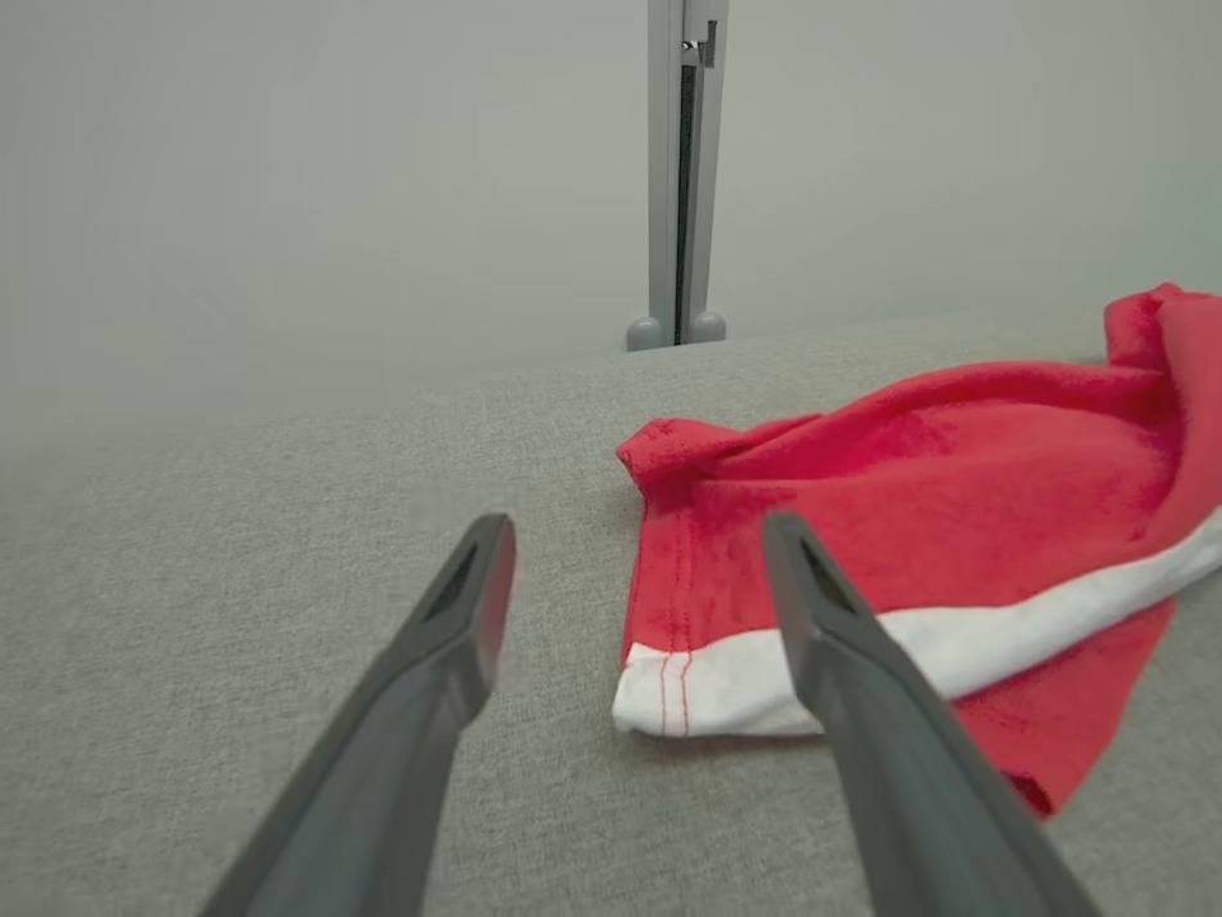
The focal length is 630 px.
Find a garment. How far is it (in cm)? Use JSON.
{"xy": [984, 510], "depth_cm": 17.8}
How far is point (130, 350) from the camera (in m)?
0.562
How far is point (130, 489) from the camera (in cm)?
26.0
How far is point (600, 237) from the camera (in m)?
0.615
